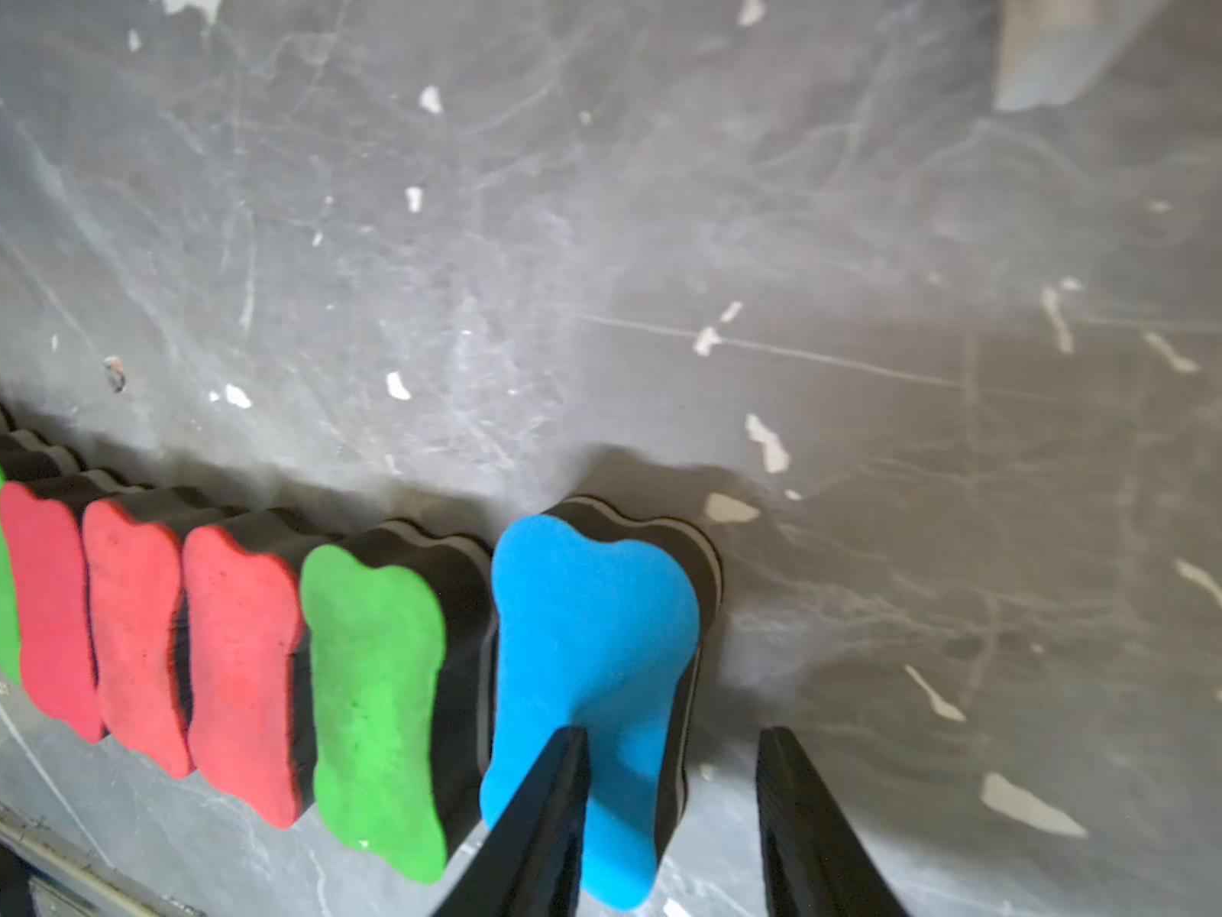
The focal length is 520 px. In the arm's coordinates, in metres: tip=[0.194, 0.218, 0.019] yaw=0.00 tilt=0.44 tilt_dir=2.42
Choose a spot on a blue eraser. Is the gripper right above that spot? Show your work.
Blue eraser: at (589, 618)
Going straight down, the gripper lands at: (667, 755)
Offset right in the picture ≈ -0.013 m
Offset up in the picture ≈ 0.025 m
Picture right, in the arm's axes = (cos(yaw), sin(yaw)) = (cos(0.00), sin(0.00)) = (1.000, 0.000)
Picture up, in the arm's axes = (-sin(yaw), cos(yaw)) = (0.000, 1.000)
Move = offset right * picture right + offset up * picture up = -0.013 * (1.000, 0.000) + 0.025 * (0.000, 1.000) = (-0.013, 0.025) m
Target = tip + move = (0.194, 0.218) + (-0.013, 0.025) = (0.181, 0.243) m
Distance to move = sqrt((-0.013)^2 + 0.025^2) = 0.028 m
Lined up (within 0.02 m)? 0.028 >= 0.02, so no
